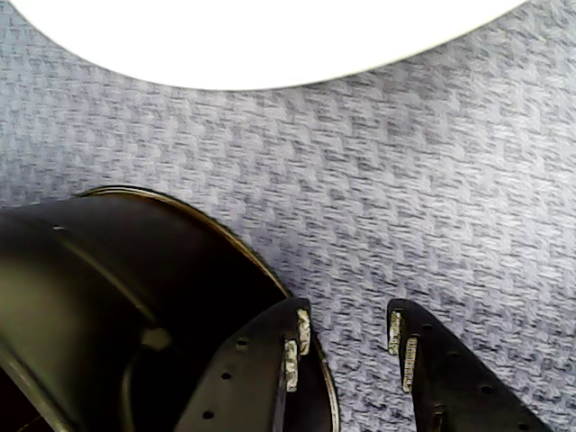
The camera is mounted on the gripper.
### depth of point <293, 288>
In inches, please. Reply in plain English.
7.1 inches, roughly.

